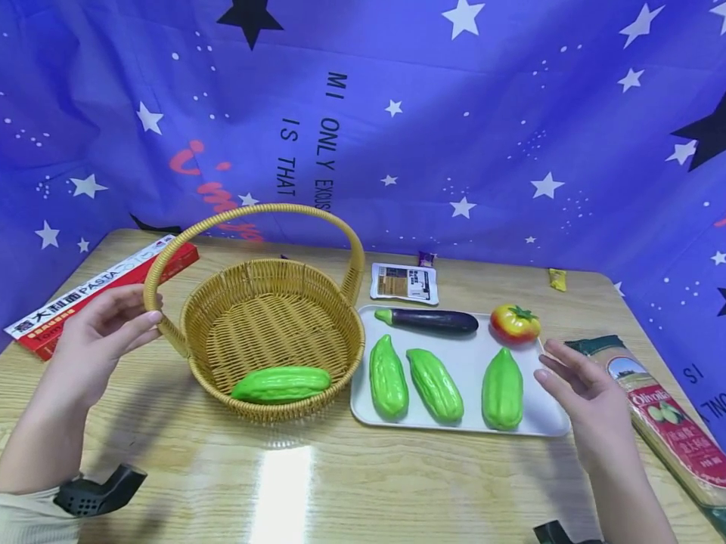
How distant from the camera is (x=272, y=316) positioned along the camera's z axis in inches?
23.70

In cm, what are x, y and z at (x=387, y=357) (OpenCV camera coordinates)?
(3.4, 13.3, 51.9)

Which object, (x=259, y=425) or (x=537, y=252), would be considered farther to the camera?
(x=537, y=252)

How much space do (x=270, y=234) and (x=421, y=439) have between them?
471 millimetres

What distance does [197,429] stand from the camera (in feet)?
1.518

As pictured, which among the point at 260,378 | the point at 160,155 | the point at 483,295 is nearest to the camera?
the point at 260,378

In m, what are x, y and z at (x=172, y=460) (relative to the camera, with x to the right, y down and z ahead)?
(-0.223, 0.246, 0.435)

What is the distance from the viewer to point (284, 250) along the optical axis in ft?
2.406

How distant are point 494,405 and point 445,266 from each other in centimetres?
34.5

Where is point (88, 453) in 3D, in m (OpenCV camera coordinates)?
(-0.319, 0.234, 0.430)

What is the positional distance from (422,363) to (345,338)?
0.126 m

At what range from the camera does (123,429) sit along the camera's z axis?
45.4cm

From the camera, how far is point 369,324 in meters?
0.620

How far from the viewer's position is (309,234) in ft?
2.300

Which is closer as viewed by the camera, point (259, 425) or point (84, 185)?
point (259, 425)

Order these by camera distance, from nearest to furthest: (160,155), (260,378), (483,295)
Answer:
1. (260,378)
2. (160,155)
3. (483,295)

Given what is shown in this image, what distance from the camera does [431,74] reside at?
438 millimetres

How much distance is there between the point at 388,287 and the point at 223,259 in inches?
12.46

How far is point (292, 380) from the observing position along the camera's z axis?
18.41 inches

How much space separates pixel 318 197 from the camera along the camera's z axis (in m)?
0.605

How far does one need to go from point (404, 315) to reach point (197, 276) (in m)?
0.373

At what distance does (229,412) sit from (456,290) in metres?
0.442

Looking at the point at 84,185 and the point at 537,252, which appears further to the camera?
the point at 537,252
